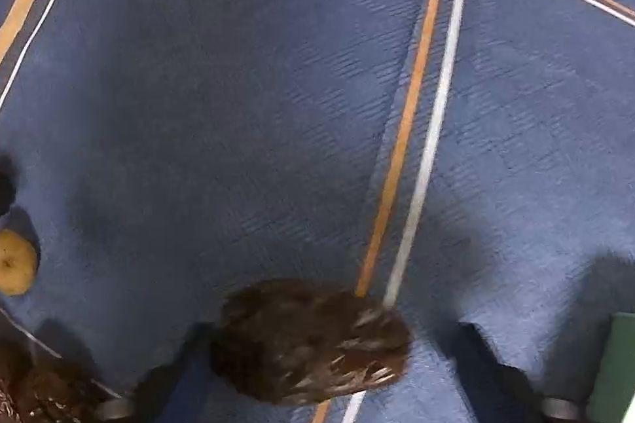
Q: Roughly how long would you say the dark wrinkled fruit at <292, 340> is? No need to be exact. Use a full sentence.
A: The estimate for the length of the dark wrinkled fruit at <292, 340> is 53 mm.
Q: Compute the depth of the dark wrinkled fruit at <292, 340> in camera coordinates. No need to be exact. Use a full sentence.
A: Seen from the camera, the dark wrinkled fruit at <292, 340> lies at a depth of 104 mm.
